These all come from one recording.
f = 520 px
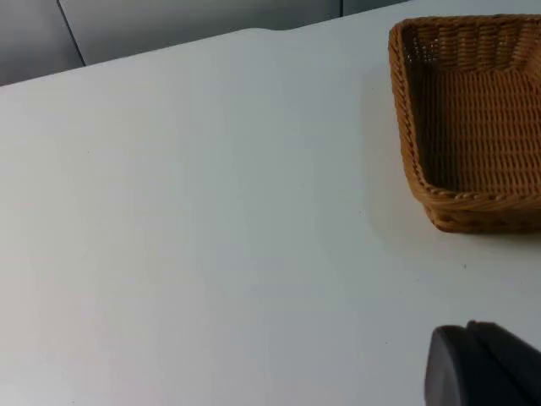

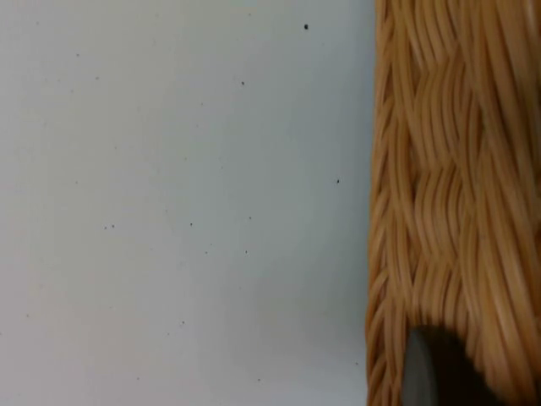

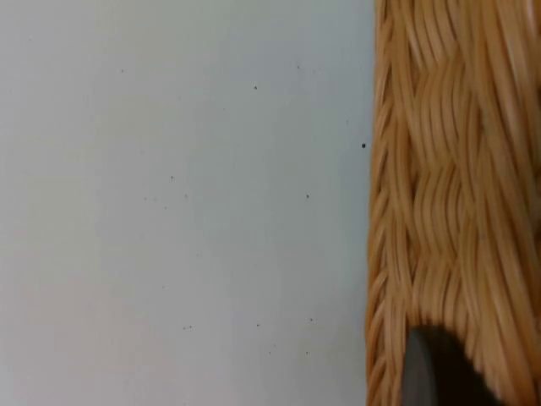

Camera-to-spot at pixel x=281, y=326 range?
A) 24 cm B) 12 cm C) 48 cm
A
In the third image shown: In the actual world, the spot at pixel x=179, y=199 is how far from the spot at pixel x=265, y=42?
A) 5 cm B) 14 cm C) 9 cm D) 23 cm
C
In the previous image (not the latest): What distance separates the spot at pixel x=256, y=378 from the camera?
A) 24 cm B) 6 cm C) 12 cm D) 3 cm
A
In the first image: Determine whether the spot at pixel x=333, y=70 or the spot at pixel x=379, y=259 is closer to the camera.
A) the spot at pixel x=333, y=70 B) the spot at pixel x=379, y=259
B
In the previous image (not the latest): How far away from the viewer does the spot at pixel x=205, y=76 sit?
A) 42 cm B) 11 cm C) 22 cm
C
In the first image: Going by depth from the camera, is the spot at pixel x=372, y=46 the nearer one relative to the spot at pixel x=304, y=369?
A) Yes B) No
B
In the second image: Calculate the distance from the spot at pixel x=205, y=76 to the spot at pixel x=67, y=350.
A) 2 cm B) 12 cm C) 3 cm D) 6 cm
B
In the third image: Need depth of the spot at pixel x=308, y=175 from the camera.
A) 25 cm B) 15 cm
A
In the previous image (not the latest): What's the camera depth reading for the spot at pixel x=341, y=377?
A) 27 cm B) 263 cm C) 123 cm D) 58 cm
A
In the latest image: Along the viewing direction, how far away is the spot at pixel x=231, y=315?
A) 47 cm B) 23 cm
B
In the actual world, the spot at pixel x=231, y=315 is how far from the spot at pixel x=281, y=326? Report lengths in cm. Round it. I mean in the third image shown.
3 cm
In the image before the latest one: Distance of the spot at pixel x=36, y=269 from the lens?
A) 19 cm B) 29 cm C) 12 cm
A
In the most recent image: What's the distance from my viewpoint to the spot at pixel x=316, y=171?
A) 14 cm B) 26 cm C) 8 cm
B
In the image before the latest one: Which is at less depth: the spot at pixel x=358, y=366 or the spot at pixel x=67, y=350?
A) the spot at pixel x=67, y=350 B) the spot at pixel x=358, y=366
A
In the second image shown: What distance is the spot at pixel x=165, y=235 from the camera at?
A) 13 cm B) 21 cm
B
